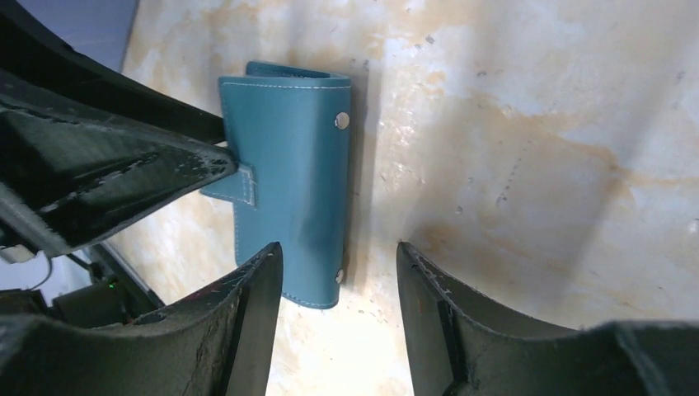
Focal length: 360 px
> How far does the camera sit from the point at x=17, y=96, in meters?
Around 0.121 meters
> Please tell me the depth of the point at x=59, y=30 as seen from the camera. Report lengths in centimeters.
Around 22.6 centimeters
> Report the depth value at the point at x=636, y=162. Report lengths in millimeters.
Around 95 millimeters
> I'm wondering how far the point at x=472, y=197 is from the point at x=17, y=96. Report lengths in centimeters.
Around 16.2 centimeters
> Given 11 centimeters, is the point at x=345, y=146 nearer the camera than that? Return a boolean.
False
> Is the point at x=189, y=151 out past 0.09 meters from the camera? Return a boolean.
True
